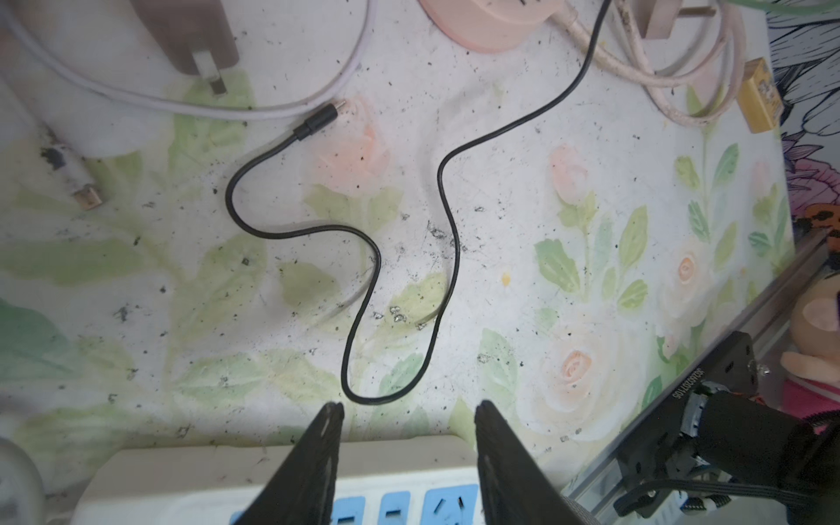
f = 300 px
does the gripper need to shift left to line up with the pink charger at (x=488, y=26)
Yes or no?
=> no
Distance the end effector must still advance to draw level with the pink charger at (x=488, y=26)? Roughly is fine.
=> about 5 inches
